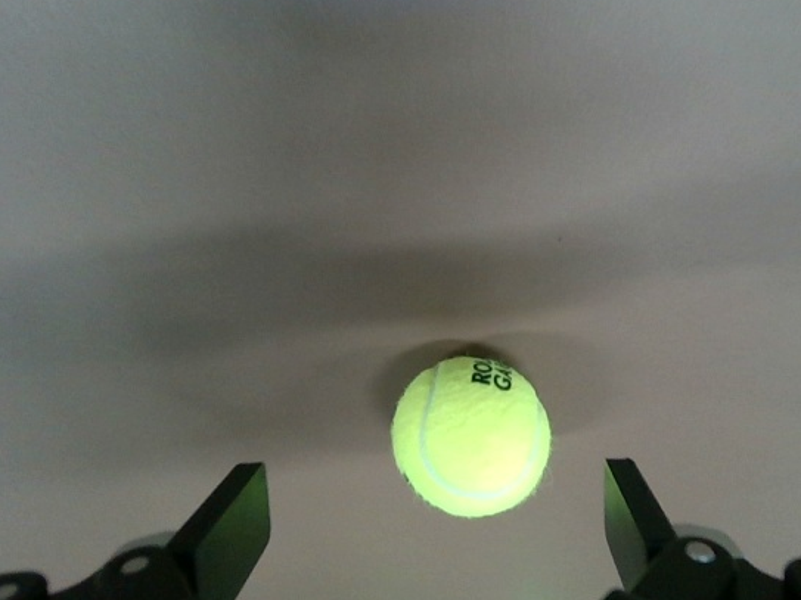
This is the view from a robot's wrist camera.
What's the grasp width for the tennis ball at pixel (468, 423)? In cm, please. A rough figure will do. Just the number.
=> 7
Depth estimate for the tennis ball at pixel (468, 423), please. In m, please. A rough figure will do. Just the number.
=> 0.23
